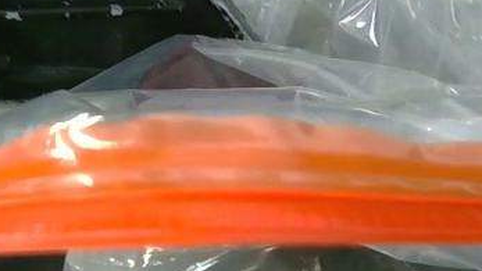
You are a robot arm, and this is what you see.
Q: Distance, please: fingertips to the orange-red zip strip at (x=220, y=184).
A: 6.3 cm
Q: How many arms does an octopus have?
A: An octopus has eight arms.
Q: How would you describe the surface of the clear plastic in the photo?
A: The clear plastic is glossy and wrinkled, with bright reflections on it.
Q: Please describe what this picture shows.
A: The picture shows a close-up of crinkled clear plastic with a bright orange-red strip running across it, against a partly dark background.
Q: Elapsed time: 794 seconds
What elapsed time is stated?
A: The stated elapsed time is 794 seconds.
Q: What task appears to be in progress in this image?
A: Possibly handling a plastic zip bag.
